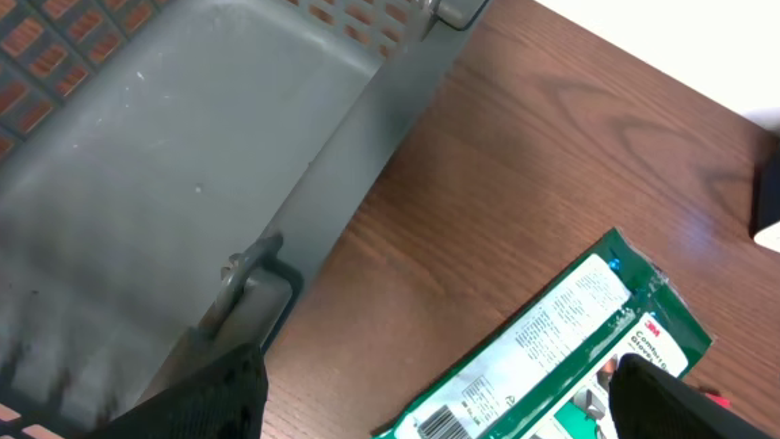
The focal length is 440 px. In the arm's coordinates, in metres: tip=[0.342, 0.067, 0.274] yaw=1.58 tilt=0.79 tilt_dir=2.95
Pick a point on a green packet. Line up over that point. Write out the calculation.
Green packet: pixel (515, 409)
Where the gripper would land: (362, 367)
Error right in the image ≈ 0.124 m
Error up in the image ≈ -0.031 m
Image right, in the arm's axes = (cos(yaw), sin(yaw)) = (cos(1.58), sin(1.58)) = (-0.009, 1.000)
Image up, in the arm's axes = (-sin(yaw), cos(yaw)) = (-1.000, -0.009)
Move = error right × image right + error up × image up = 0.124 × (-0.009, 1.000) + (-0.031) × (-1.000, -0.009) = (0.030, 0.124) m
Goal = tip + move = (0.342, 0.067) + (0.030, 0.124) = (0.372, 0.191) m
Length of the move = √(0.030² + 0.124²) = 0.128 m
Lined up to begin with (within 0.02 m)? 0.128 ≥ 0.02, so no
